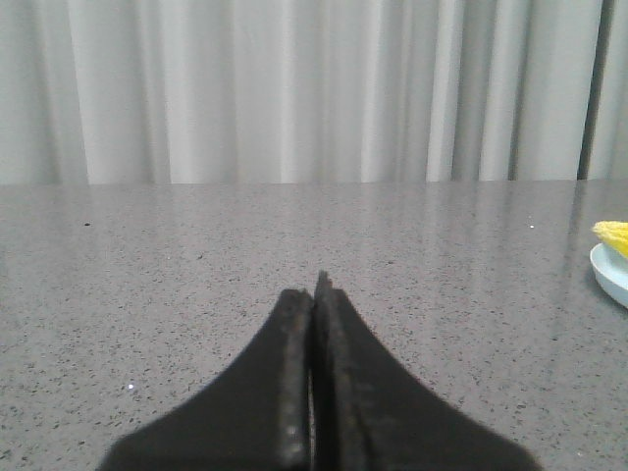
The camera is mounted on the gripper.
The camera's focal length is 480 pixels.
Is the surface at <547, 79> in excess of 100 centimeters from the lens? No.
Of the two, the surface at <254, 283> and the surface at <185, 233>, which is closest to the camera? The surface at <254, 283>.
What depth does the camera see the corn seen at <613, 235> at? About 42.4 centimeters.
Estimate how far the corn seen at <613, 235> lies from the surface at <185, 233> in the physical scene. About 42.1 centimeters.
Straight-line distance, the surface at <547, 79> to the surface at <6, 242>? About 76.9 centimeters.
